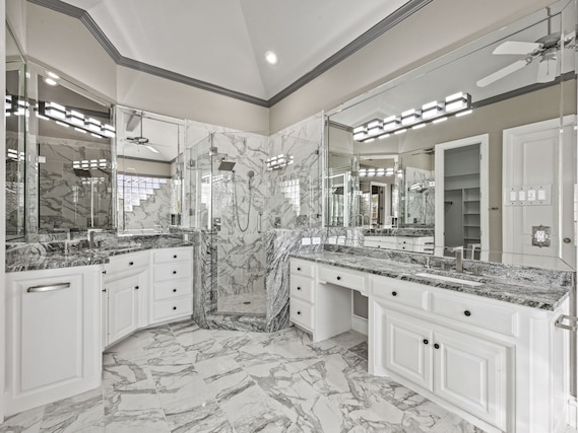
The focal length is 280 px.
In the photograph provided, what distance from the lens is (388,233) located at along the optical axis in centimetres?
277

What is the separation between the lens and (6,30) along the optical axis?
2.03 meters

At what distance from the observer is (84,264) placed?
1972mm

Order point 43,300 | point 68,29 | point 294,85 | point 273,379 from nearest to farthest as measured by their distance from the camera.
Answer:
1. point 43,300
2. point 273,379
3. point 68,29
4. point 294,85

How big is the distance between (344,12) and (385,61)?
0.71 meters

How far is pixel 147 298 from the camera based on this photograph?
3061mm

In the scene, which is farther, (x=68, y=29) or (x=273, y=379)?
(x=68, y=29)

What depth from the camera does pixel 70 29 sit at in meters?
2.78

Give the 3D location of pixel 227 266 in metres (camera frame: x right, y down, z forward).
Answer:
(-0.82, 0.66, 3.81)

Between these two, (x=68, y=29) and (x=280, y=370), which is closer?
(x=280, y=370)

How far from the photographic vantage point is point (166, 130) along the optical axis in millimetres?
3771

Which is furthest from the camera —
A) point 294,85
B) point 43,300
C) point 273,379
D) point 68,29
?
point 294,85

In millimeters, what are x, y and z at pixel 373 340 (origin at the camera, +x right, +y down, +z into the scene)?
(653, 958, 2195)

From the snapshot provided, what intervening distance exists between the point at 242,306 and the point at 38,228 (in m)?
2.14

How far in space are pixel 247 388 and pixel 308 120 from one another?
10.3 ft

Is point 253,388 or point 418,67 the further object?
point 418,67

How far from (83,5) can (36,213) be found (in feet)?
6.83

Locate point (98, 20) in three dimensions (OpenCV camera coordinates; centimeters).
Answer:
(-201, -207, 302)

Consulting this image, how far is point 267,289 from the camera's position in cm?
304

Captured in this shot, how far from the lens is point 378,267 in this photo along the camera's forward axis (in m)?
2.31

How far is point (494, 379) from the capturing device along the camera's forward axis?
1554 mm

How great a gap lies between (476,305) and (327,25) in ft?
10.3

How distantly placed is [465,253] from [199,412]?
7.15 feet
